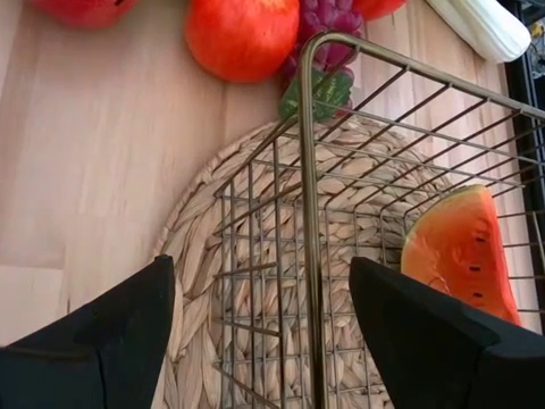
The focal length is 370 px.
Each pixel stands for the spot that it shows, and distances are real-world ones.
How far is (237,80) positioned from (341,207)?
0.411 ft

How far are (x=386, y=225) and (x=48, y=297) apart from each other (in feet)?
0.841

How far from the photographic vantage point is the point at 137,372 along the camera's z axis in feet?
0.235

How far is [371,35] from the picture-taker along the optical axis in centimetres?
37.5

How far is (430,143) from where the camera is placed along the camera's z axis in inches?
15.48

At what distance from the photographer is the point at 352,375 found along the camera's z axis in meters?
0.270

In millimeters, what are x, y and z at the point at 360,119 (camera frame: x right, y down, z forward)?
(77, -75, 335)

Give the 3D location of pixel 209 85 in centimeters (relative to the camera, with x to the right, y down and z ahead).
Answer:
(-4.6, -8.6, 26.3)

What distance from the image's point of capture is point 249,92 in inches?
11.05

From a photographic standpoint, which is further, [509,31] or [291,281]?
[509,31]

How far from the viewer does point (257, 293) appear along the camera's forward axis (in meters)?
0.240

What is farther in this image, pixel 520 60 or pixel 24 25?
pixel 520 60

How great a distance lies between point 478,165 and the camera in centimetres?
43.2

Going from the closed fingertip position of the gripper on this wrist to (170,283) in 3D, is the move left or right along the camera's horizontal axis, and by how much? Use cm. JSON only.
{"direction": "left", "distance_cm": 2.6}

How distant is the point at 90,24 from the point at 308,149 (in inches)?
6.70

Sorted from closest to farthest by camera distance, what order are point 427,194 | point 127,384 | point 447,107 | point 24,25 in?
point 127,384, point 24,25, point 427,194, point 447,107

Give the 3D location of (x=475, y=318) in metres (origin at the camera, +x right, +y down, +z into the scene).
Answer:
(0.037, 0.021, 0.072)

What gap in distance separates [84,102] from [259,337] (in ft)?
0.599

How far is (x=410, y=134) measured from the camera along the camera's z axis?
14.95 inches

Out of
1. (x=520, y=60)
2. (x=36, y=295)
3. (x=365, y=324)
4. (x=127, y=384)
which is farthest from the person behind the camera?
(x=520, y=60)

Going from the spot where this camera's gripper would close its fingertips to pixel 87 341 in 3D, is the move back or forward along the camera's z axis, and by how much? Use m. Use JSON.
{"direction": "back", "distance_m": 0.053}

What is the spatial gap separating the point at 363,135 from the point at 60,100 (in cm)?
23.8

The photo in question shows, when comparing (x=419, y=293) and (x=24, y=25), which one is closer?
(x=419, y=293)

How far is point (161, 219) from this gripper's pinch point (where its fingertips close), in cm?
13.5

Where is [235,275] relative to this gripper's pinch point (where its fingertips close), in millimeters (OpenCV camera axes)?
(-23, 26, 123)

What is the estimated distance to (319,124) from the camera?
0.303m

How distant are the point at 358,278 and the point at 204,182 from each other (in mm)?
154
